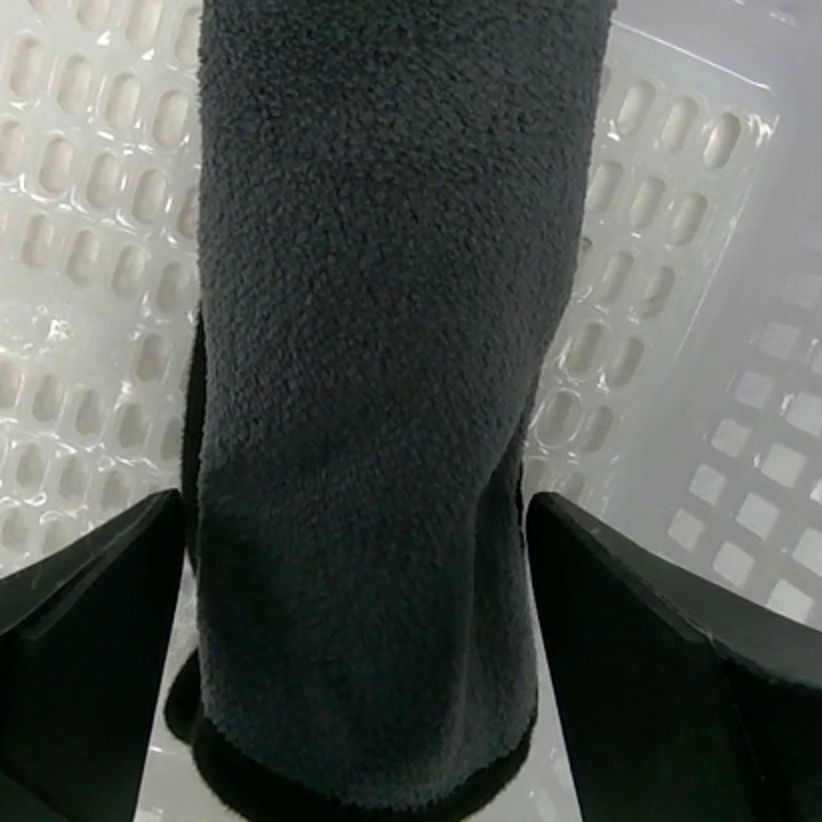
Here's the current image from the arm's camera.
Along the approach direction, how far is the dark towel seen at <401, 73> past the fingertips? 0.019 m
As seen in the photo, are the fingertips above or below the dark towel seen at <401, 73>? below
